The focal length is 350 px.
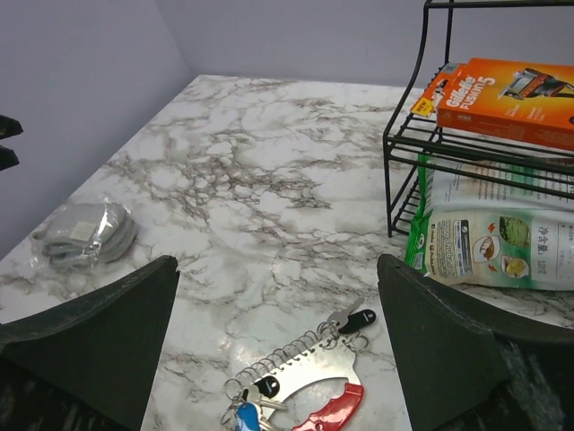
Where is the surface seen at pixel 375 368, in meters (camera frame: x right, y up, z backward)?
(0.093, -0.163, -0.377)

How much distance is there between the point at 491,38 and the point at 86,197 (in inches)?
31.47

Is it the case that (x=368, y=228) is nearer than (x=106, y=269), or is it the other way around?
(x=368, y=228)

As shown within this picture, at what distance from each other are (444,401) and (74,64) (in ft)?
2.89

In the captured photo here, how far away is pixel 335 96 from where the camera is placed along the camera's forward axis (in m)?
0.72

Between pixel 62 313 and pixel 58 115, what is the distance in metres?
0.80

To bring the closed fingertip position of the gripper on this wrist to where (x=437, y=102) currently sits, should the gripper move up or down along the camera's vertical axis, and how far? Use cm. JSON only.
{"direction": "up", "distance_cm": 14.7}

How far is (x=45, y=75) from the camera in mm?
684

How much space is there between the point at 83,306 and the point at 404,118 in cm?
62.9

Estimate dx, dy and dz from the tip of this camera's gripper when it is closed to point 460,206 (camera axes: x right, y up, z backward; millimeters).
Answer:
(188, 31, -224)

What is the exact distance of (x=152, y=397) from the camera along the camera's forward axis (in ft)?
1.37

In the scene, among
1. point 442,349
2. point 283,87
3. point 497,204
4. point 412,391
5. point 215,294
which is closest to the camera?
point 442,349

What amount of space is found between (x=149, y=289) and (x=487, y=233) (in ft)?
1.11

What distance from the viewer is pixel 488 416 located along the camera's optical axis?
70 millimetres

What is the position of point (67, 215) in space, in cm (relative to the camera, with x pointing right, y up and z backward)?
(-37.7, 0.3, -59.3)

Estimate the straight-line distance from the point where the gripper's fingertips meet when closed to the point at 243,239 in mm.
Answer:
397

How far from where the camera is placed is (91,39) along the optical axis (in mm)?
741

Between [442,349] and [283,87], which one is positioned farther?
[283,87]

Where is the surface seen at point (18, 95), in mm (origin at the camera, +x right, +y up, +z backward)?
(-510, 229, -654)

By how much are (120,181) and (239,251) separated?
360 millimetres

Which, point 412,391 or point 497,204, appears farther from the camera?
point 497,204

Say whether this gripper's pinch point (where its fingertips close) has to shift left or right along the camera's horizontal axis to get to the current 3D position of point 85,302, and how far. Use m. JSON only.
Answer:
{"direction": "left", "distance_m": 0.049}

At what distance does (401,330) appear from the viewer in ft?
0.39

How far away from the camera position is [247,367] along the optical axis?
0.41 metres

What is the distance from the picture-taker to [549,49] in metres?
0.53

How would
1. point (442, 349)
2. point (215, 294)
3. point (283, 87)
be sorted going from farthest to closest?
point (283, 87) → point (215, 294) → point (442, 349)

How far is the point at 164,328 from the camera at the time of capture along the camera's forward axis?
13.5 centimetres
